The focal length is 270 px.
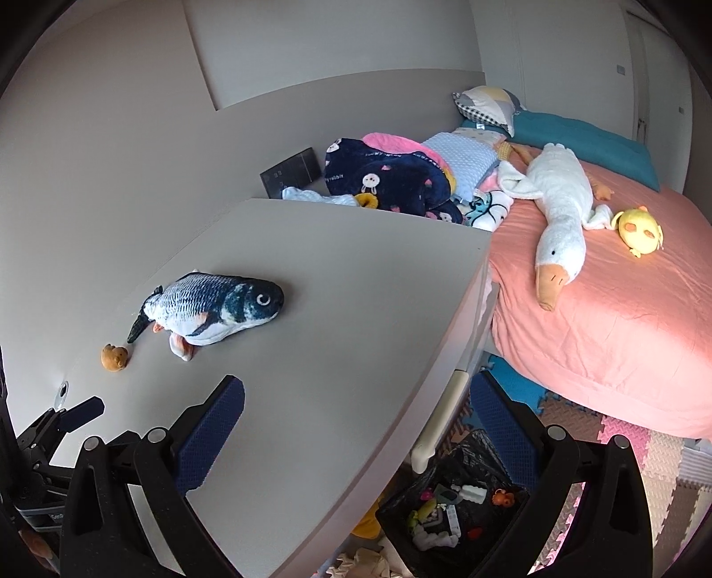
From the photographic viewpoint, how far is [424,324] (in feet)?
0.73

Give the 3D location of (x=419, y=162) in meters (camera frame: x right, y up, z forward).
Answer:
(0.133, 0.288, 0.512)

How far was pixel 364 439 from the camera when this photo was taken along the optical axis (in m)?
0.17

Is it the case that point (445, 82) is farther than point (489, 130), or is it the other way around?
point (489, 130)

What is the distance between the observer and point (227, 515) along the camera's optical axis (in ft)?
0.45

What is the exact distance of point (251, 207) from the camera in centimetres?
49.9

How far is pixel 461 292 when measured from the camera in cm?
23.9

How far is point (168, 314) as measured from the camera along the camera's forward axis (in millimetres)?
254

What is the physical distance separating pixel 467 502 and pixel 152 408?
2.668 feet

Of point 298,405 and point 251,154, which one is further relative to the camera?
point 251,154

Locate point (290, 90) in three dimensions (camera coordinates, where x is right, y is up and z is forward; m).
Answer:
(-0.157, 0.503, 0.505)

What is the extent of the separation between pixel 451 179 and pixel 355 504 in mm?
671

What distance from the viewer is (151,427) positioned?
7.68 inches

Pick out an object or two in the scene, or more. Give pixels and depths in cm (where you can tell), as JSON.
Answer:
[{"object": "white goose plush", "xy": [558, 210], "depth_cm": 60.4}, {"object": "pink bed", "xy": [622, 311]}, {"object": "yellow chick toy", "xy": [641, 230]}, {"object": "black bag", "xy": [472, 448], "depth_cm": 57.4}]

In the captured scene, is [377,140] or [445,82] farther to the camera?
[445,82]

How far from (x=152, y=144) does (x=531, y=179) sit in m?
1.05

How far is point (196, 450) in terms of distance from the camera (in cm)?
6.6

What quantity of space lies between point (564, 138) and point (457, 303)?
5.509 feet
